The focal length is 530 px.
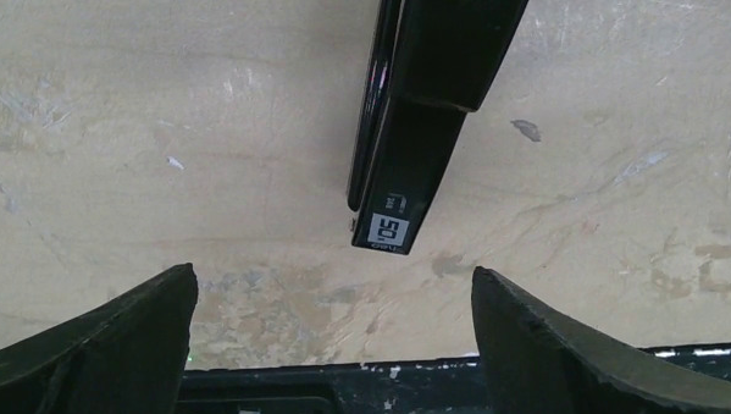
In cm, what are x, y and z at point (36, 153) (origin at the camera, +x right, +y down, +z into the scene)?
(-14.5, -2.4, 22.7)

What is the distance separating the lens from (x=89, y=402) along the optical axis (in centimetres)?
8.8

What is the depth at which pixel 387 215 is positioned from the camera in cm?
18.5

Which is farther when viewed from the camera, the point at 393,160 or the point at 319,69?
the point at 319,69

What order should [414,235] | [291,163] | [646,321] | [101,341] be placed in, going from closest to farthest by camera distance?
1. [101,341]
2. [414,235]
3. [291,163]
4. [646,321]

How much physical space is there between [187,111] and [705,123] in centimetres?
20.4

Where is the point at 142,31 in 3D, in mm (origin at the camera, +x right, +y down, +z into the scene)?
(-83, -65, 190)

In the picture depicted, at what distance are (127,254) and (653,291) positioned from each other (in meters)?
0.260

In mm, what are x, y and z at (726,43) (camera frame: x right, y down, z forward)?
(127, -58, 182)

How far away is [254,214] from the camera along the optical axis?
240mm

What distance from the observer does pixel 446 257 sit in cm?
25.0

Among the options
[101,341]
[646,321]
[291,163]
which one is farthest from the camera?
[646,321]

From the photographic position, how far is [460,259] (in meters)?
0.251

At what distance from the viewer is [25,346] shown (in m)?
0.089

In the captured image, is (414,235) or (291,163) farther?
(291,163)

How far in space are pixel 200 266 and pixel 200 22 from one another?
12.5 centimetres

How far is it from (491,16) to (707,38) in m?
0.111

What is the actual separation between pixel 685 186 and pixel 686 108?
38 mm

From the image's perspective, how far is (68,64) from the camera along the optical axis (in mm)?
200

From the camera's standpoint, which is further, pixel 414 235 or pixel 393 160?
pixel 414 235

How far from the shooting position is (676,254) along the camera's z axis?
242mm

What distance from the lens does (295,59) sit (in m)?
0.194

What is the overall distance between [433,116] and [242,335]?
0.198m
